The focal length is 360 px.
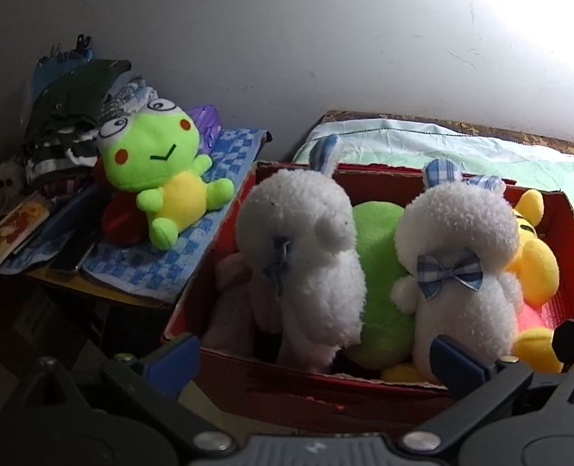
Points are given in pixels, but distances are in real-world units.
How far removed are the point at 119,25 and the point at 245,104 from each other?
38.5 cm

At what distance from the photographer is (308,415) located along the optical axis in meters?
0.229

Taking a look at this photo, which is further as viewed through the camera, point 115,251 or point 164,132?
point 115,251

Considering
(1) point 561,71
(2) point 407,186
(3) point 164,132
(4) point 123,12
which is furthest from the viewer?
(4) point 123,12

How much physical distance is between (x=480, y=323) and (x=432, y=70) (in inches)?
22.57

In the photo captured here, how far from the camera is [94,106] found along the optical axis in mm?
540

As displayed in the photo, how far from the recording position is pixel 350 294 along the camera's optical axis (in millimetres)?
172

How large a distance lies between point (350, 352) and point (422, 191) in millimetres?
162

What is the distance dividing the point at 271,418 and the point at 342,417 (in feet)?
0.252

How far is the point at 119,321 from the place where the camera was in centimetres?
82.5

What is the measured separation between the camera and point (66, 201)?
0.571 metres

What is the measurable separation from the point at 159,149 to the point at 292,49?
37.5 centimetres

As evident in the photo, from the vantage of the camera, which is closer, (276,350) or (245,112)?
(276,350)

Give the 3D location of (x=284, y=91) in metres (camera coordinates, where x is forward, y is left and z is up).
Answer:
(0.712, 0.009, 0.298)

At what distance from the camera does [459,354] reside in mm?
103

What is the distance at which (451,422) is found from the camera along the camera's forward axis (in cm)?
5.9

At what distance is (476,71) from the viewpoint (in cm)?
55.4

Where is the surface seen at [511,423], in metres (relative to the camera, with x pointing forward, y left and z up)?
(0.054, -0.044, -0.038)

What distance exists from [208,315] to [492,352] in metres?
0.193

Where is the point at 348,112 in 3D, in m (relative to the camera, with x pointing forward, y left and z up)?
(0.693, -0.122, 0.247)

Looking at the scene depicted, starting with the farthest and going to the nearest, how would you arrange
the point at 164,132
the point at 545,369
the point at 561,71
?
the point at 561,71 > the point at 164,132 > the point at 545,369

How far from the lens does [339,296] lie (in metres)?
0.168

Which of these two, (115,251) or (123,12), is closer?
(115,251)
